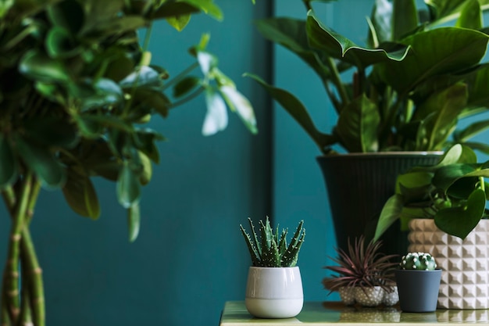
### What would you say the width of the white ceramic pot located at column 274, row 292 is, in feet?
0.3 feet

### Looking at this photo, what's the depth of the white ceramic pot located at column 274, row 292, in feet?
4.8 feet

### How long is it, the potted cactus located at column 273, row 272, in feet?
0.5 feet

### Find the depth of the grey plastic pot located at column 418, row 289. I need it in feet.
4.9 feet

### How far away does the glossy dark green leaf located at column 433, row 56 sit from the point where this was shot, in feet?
5.2 feet

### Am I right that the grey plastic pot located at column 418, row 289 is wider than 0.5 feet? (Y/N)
N

